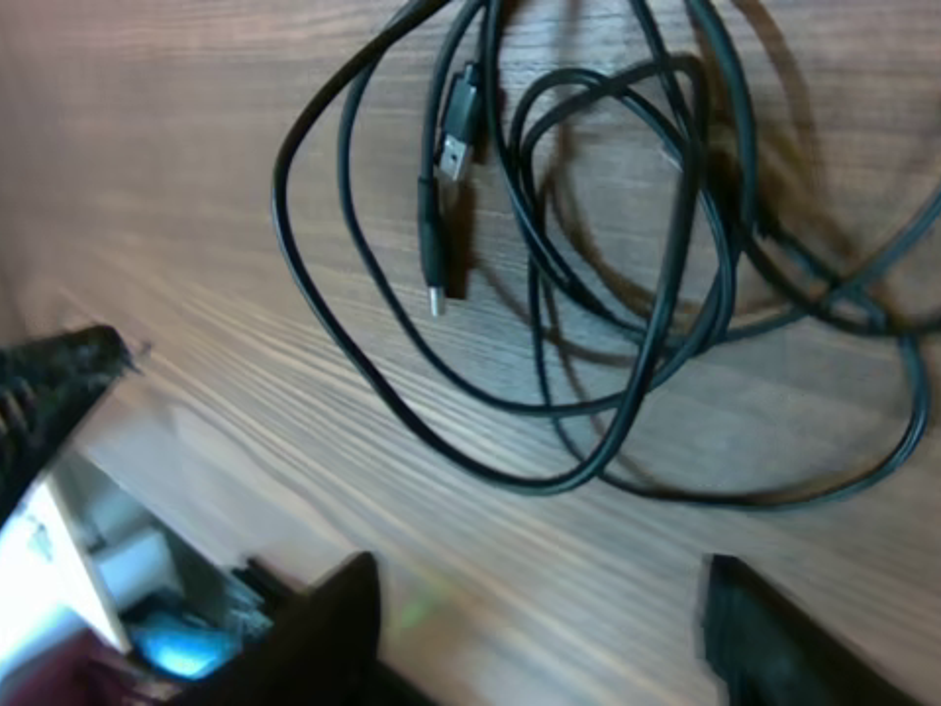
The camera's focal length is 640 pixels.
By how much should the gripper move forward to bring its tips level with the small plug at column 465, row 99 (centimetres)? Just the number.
13.6

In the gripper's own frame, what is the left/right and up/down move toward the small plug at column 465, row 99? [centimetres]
2.7 left, 6.1 up

